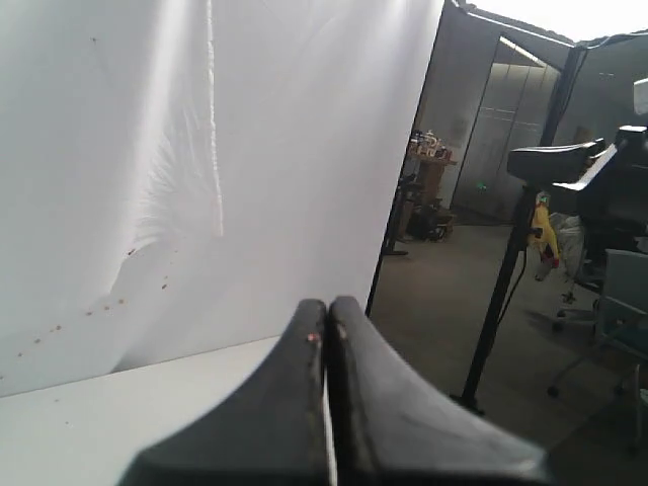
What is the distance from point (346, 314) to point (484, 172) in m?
4.96

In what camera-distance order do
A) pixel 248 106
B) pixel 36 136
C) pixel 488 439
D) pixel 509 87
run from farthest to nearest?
pixel 509 87, pixel 248 106, pixel 36 136, pixel 488 439

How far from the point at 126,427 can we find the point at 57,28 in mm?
464

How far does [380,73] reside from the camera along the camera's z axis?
836 millimetres

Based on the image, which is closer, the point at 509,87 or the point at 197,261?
the point at 197,261

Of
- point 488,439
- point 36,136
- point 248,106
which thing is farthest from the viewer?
point 248,106

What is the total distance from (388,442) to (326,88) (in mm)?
745

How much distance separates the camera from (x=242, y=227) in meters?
0.76

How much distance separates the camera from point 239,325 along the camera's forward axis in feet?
2.75

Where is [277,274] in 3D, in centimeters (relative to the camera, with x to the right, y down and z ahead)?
(-7.6, 9.3, 85.2)

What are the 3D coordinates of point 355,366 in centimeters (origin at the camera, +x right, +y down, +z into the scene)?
(0.6, 2.5, 8.7)

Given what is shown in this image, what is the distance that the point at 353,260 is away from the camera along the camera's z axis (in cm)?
97.8

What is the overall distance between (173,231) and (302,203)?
22.7 centimetres

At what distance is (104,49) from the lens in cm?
53.9

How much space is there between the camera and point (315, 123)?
782 millimetres

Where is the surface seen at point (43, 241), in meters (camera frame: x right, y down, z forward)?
(-0.313, 0.023, 0.564)

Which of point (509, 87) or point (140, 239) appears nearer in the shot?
point (140, 239)

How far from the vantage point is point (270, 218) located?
79.1cm

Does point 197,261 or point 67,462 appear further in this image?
point 197,261

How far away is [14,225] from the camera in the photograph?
53.5 cm

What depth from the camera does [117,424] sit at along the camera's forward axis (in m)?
0.63

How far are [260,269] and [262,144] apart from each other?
0.701 feet

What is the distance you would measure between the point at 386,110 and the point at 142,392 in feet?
1.94
